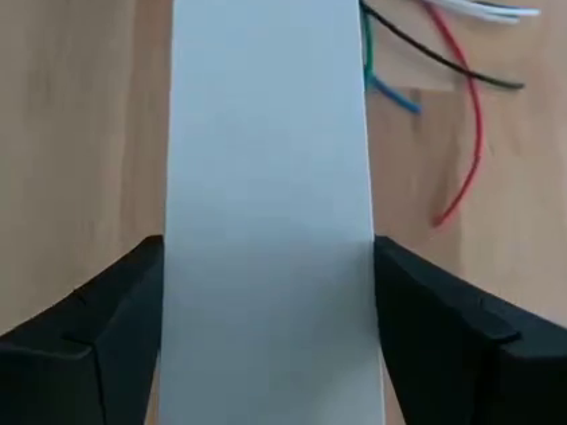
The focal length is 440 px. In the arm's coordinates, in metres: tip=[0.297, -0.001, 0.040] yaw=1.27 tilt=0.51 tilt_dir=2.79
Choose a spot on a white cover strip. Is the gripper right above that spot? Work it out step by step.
White cover strip: pixel (265, 210)
Where the gripper would land: (268, 259)
Error right in the picture ≈ -0.003 m
Error up in the picture ≈ 0.012 m
Picture right, in the arm's axes = (cos(yaw), sin(yaw)) = (cos(1.27), sin(1.27)) = (0.296, 0.955)
Picture up, in the arm's axes = (-sin(yaw), cos(yaw)) = (-0.955, 0.296)
Move = error right · picture right + error up · picture up = -0.003 · (0.296, 0.955) + 0.012 · (-0.955, 0.296) = (-0.012, 0.001) m
New position = tip + move = (0.297, -0.001) + (-0.012, 0.001) = (0.285, 0.000) m
Length of the move = √((-0.012)² + 0.001²) = 0.012 m
Lined up (within 0.02 m)? 0.012 < 0.02, so yes
